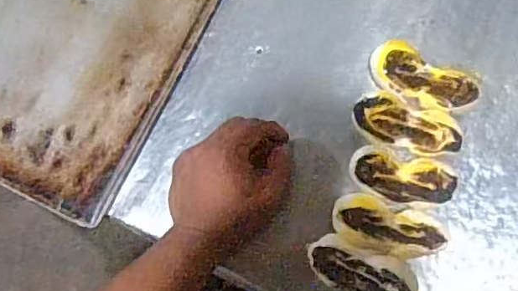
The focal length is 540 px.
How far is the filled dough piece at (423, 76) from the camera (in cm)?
50.8
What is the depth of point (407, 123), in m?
0.490
